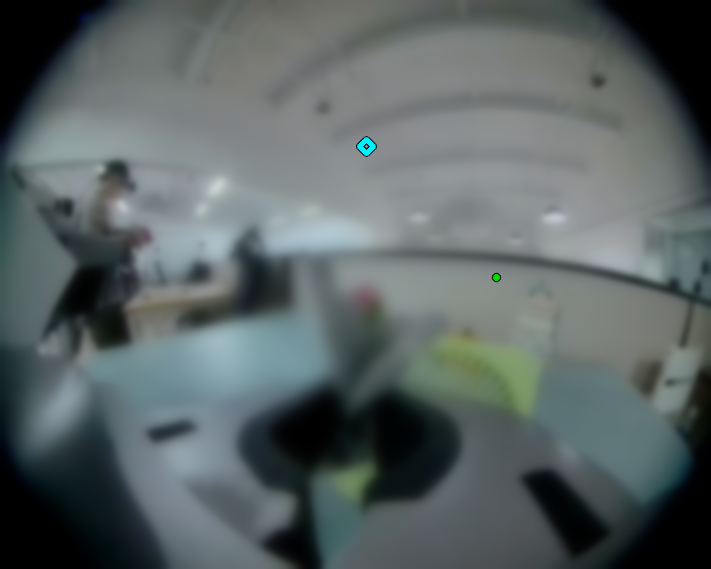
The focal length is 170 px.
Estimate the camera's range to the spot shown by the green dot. roughly 1.2 feet
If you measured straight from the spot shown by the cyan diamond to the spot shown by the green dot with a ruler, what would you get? roughly 13.2 feet
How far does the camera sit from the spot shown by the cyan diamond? roughly 9.7 feet
